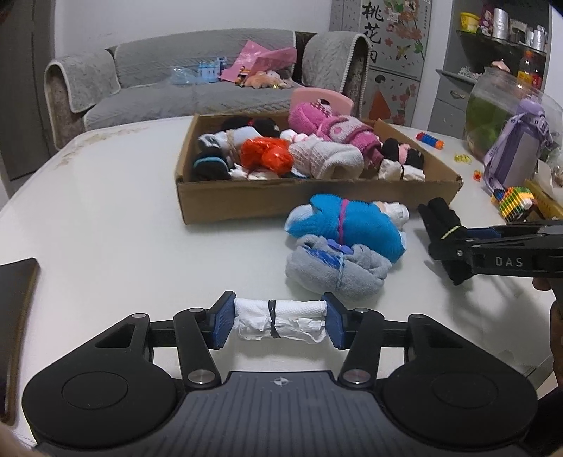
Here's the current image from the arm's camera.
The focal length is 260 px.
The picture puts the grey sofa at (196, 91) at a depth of 1095 mm.
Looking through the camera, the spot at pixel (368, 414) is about 46 mm away.
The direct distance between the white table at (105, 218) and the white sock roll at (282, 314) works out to 224 mm.
